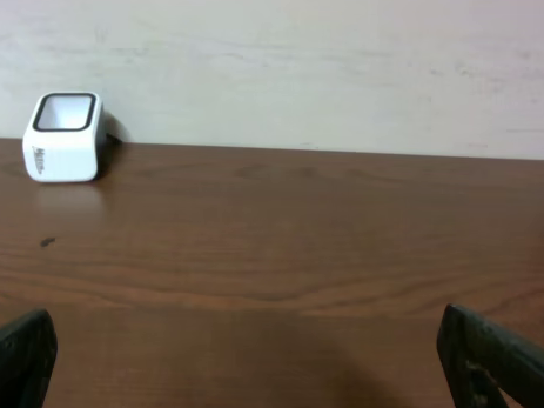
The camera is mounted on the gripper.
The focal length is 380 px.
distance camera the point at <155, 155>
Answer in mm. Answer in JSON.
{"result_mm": 561}
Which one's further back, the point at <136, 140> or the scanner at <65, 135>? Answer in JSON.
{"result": "point at <136, 140>"}
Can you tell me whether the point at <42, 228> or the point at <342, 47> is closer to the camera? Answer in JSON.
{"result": "point at <42, 228>"}
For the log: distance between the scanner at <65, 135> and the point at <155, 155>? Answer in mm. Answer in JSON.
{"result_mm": 140}
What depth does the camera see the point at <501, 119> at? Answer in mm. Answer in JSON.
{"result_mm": 611}
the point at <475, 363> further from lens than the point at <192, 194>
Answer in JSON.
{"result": false}
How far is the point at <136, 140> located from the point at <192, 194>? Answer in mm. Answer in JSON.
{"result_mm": 189}
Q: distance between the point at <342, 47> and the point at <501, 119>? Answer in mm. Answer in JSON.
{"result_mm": 276}
